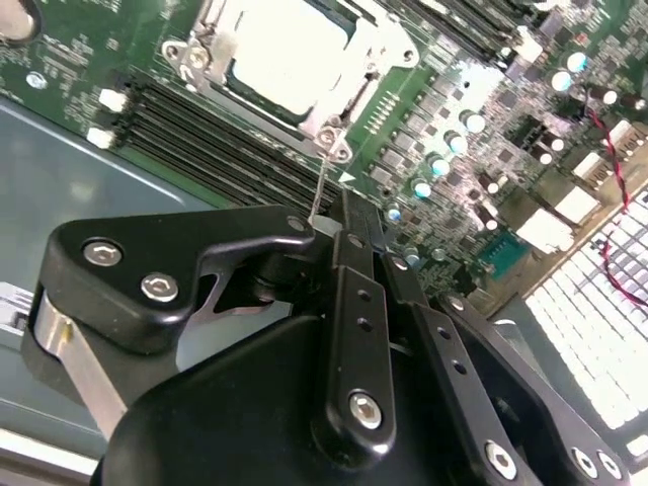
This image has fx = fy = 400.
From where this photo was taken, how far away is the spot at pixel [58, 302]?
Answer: Approximately 2.8 inches
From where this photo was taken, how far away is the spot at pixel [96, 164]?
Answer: Approximately 7.9 inches
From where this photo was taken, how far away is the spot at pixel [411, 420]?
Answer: Approximately 2.9 inches
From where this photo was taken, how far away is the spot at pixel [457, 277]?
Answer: Approximately 9.6 inches
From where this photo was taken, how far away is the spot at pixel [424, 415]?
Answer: Approximately 3.0 inches
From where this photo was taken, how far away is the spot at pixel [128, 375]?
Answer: Approximately 2.6 inches
